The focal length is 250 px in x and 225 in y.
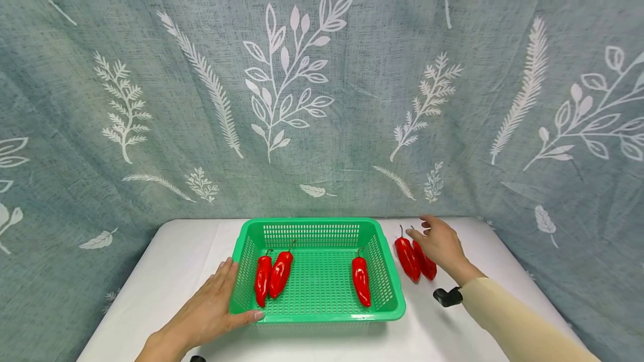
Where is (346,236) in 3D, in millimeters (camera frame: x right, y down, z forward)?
(88, 171, 678)

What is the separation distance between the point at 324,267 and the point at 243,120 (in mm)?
437

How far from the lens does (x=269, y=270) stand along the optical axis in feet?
1.943

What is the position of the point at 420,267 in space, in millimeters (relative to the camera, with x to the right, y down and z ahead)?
(263, 242, 620)

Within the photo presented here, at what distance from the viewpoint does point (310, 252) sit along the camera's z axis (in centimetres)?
66.8

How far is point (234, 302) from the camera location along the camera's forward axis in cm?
48.6

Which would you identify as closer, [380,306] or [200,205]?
[380,306]

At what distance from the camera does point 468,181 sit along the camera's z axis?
2.134 ft

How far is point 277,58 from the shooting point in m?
0.443

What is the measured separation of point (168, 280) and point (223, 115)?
46.5 cm

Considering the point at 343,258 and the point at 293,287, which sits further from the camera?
the point at 343,258

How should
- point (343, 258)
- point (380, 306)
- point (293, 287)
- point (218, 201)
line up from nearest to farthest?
point (380, 306) < point (293, 287) < point (343, 258) < point (218, 201)

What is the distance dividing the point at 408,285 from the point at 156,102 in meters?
0.717

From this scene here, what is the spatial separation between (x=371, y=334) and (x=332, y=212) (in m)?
0.346

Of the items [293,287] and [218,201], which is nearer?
[293,287]

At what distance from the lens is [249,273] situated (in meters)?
0.580

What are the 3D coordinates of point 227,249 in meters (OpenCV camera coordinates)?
(-0.237, 0.210, 0.681)

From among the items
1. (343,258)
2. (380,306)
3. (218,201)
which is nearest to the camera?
(380,306)

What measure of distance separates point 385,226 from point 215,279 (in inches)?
19.49

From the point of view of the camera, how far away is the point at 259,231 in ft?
2.110

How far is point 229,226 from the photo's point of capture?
74.3 centimetres

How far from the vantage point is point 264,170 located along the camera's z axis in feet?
2.033

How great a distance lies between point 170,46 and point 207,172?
12.56 inches
